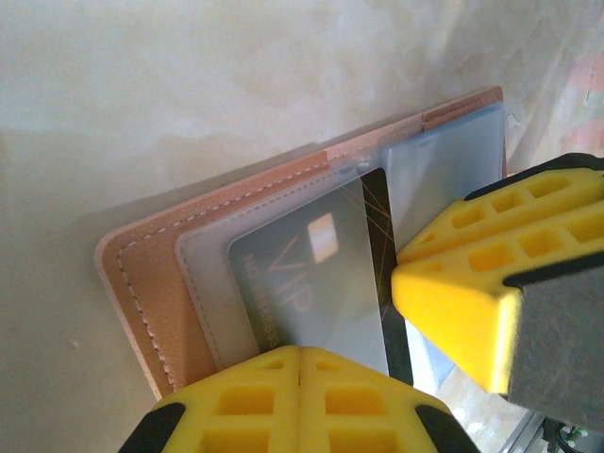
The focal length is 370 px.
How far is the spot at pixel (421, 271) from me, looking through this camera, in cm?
10.7
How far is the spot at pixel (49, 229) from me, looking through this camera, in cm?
6.2
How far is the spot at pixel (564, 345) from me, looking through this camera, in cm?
8.4
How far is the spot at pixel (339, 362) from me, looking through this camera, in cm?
8.1
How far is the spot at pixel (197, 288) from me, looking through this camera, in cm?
8.0
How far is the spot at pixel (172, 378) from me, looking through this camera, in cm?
7.9
